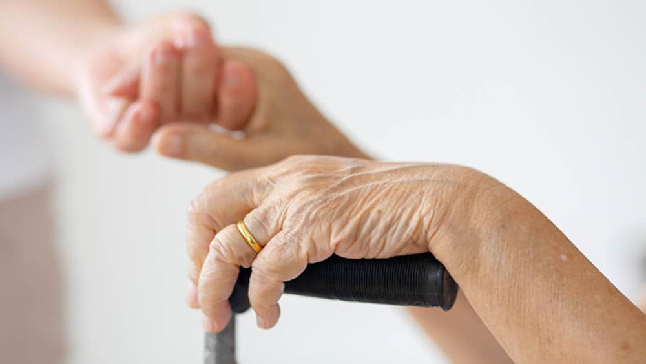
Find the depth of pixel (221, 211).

69.3 cm or so.

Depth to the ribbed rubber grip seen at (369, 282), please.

64.9 cm, roughly.

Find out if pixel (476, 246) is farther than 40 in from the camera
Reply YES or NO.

NO

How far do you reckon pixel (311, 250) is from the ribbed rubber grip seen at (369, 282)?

3.6 cm

